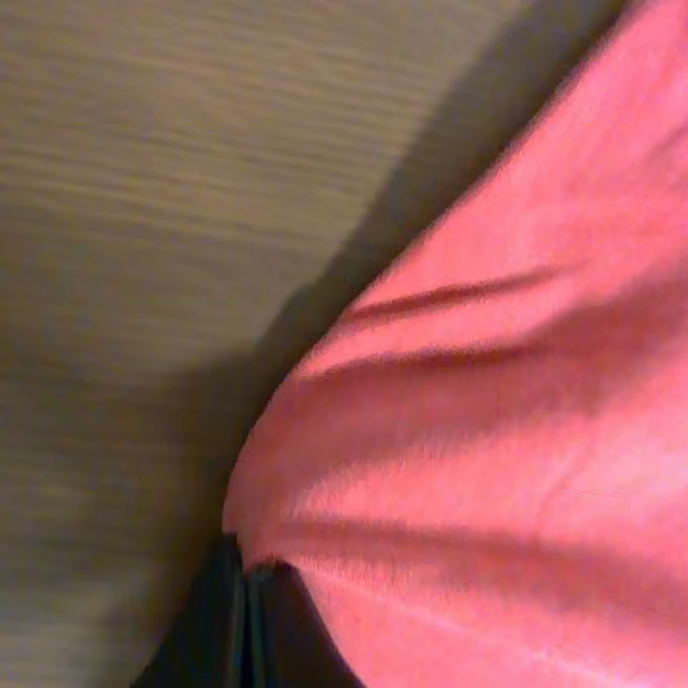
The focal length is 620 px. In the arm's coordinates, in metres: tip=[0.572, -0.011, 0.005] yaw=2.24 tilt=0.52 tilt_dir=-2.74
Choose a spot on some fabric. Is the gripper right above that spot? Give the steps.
Fabric: at (547, 478)
Spot straight below the gripper: (237, 542)
Error right in the image ≈ 0.057 m
Error up in the image ≈ 0.010 m
Image right, in the arm's axes = (cos(yaw), sin(yaw)) = (cos(2.24), sin(2.24)) = (-0.620, 0.784)
Image up, in the arm's axes = (-sin(yaw), cos(yaw)) = (-0.784, -0.620)
Move = error right × image right + error up × image up = 0.057 × (-0.620, 0.784) + 0.010 × (-0.784, -0.620) = (-0.043, 0.038) m
Goal = tip + move = (0.572, -0.011) + (-0.043, 0.038) = (0.529, 0.027) m
Length of the move = √((-0.043)² + 0.038²) = 0.057 m
Lined up (within 0.02 m)? 0.057 ≥ 0.02, so no
